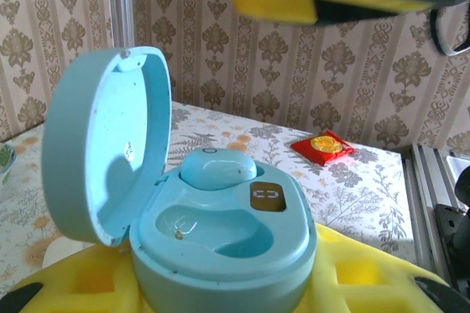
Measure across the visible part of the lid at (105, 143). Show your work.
Actual size ≈ 3.7 cm
Edge pixels: (99, 242), (112, 48)
Size in pixels = sqrt((112 - 99)^2 + (242 - 48)^2) = 194 px
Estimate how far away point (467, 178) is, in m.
0.38
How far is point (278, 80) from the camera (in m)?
0.76
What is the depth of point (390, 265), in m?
0.07
